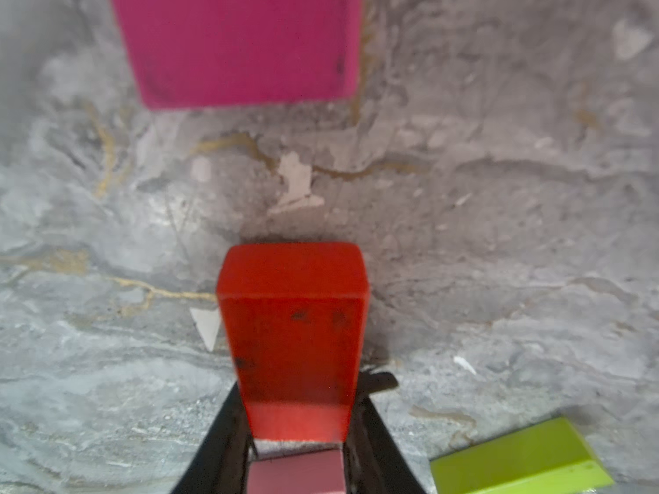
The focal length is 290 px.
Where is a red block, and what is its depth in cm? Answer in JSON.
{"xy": [290, 290], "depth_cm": 5.3}
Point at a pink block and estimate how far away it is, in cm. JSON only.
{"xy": [308, 473], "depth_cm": 12.7}
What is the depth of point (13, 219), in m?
0.064
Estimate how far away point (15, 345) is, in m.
0.087
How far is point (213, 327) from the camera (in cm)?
8.4
